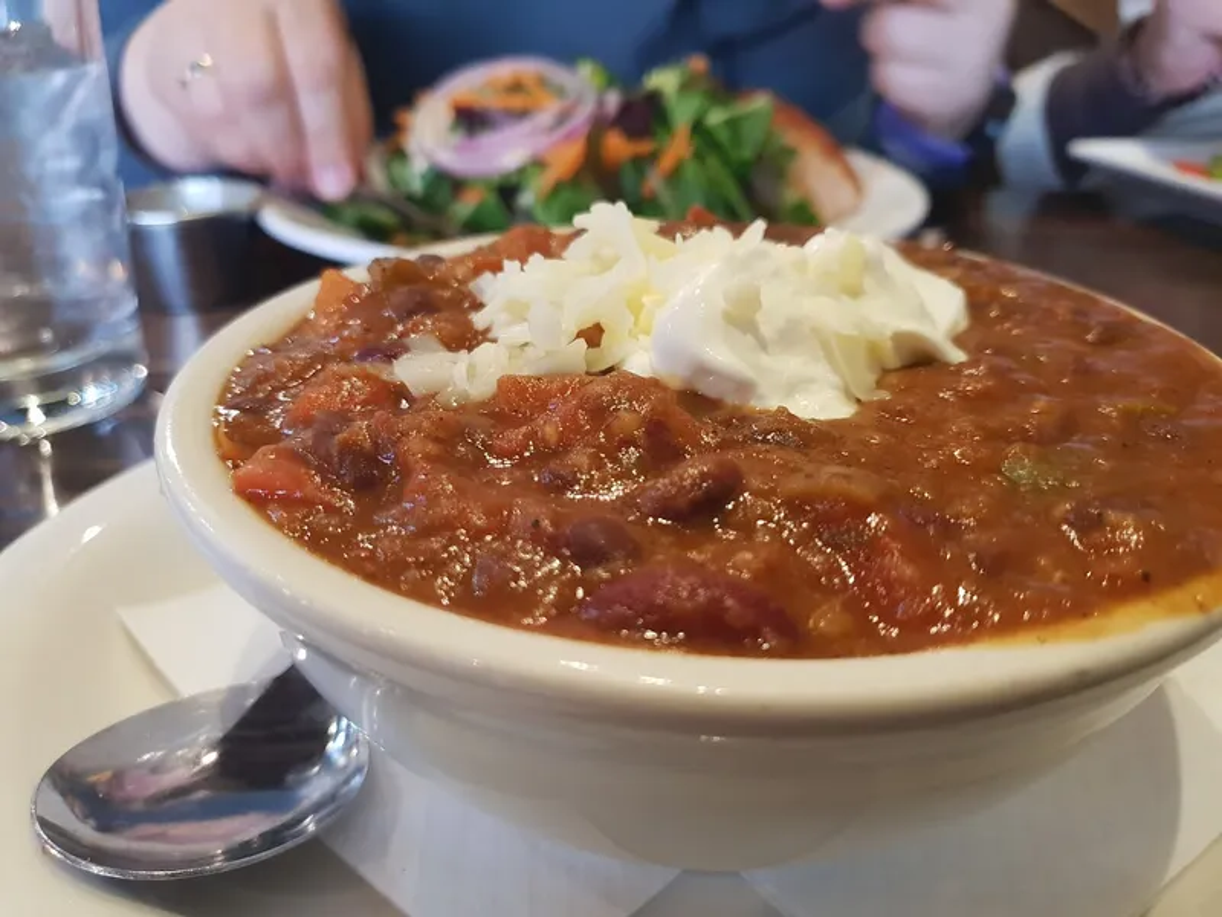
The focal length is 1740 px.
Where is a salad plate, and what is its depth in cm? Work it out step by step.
Pixel: (350, 246)
Edges: (268, 233), (927, 196)
Apparent size = √((927 - 268)² + (233 - 196)²) = 660 px
Physical size ≈ 21.1 cm
Depth = focal length · physical size / apparent size = 1740 · 21.1 / 660 = 55.6 cm
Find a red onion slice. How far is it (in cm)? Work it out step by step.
Pixel: (504, 138)
Edges: (410, 145), (596, 95)
Apparent size = √((596 - 410)² + (145 - 95)²) = 193 px
Physical size ≈ 6.7 cm
Depth = focal length · physical size / apparent size = 1740 · 6.7 / 193 = 60.4 cm
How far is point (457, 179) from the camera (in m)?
0.60
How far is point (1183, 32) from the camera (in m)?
0.77
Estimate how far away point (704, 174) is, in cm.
57.2
